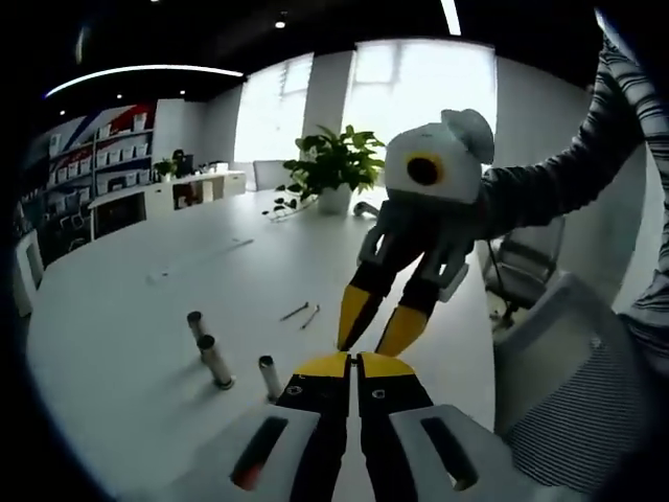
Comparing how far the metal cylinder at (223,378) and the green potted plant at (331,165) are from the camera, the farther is the green potted plant.
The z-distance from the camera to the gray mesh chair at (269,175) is one hundred sixty-one centimetres.
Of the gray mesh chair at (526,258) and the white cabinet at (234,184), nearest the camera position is the gray mesh chair.
